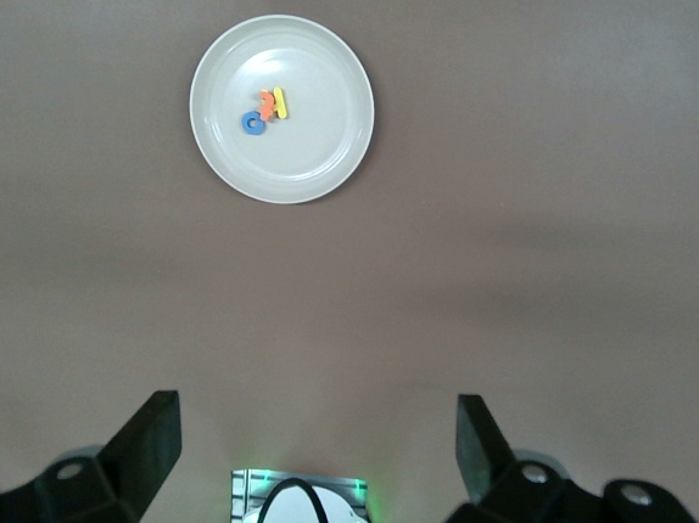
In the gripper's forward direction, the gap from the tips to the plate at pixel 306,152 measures 39.0 centimeters.
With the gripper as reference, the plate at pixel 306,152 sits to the left.
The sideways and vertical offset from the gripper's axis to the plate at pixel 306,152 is 4.0 centimeters to the left and 10.7 centimeters up.
